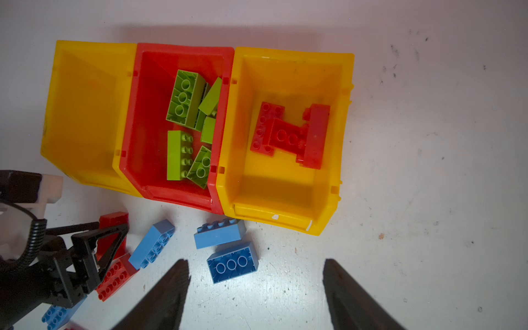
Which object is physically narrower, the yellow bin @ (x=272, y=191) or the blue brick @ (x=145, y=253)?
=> The blue brick.
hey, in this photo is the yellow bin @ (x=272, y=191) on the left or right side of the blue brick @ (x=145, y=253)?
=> Right.
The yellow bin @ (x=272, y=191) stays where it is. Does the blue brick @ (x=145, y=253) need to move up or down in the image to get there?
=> Up.
